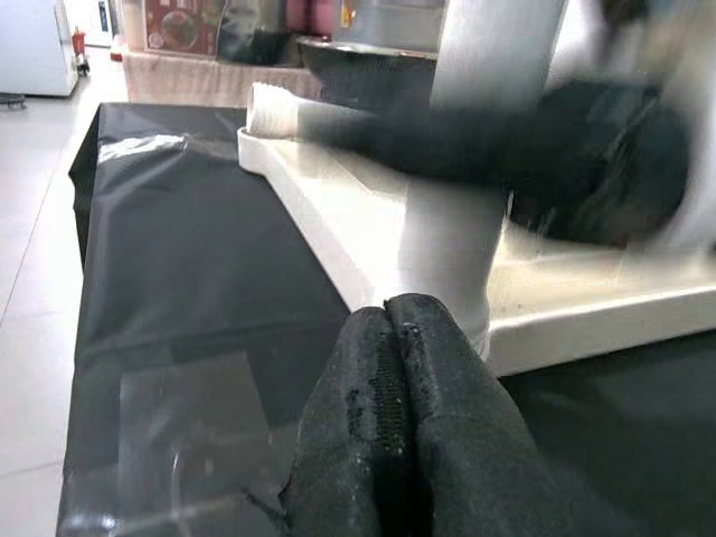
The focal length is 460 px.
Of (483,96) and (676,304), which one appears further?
(676,304)

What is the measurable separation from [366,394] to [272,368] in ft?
0.440

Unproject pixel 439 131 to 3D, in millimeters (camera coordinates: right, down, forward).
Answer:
(20, -35, 117)

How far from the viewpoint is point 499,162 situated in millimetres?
117

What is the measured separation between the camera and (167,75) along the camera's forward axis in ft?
2.909

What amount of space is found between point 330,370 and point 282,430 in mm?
102

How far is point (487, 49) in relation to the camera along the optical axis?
0.115 metres

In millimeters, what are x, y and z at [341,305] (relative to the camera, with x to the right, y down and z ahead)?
(-10, 20, 237)

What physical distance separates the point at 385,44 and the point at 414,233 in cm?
81.9

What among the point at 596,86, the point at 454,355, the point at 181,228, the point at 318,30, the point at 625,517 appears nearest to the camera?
the point at 454,355

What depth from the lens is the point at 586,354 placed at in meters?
0.214

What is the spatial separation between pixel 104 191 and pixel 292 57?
0.805 metres

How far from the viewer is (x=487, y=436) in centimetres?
5.7

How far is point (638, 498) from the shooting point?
0.160 m

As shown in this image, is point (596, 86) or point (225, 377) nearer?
point (596, 86)

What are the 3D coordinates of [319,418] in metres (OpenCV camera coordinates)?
(-0.006, 0.022, 0.065)

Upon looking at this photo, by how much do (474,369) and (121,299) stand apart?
0.661 ft

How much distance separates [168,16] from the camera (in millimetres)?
869

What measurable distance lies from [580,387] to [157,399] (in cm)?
17.8

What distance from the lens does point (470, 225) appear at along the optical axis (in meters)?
0.128

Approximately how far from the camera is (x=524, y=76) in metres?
0.113

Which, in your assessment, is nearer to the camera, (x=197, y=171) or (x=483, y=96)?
(x=483, y=96)

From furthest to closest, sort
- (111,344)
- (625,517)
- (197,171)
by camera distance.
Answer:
(197,171), (111,344), (625,517)
